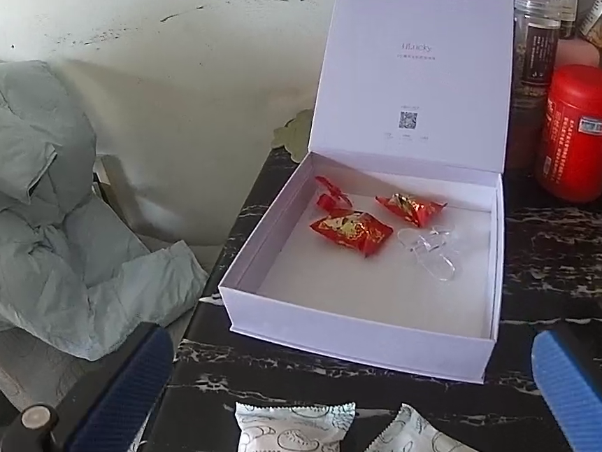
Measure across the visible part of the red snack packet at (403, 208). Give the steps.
Real size ≈ 6.4 cm
Edge pixels: (376, 202), (434, 216)
Size in the image = √((434 − 376)² + (216 − 202)²) = 60 px
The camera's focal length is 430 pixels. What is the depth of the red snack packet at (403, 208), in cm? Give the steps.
Depth = focal length × real size ÷ size in the image = 430 × 6.4 ÷ 60 = 45.9 cm
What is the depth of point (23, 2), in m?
0.628
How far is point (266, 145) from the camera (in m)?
0.775
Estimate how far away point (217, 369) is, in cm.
33.4
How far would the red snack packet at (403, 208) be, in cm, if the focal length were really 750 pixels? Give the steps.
Depth = focal length × real size ÷ size in the image = 750 × 6.4 ÷ 60 = 80.0 cm
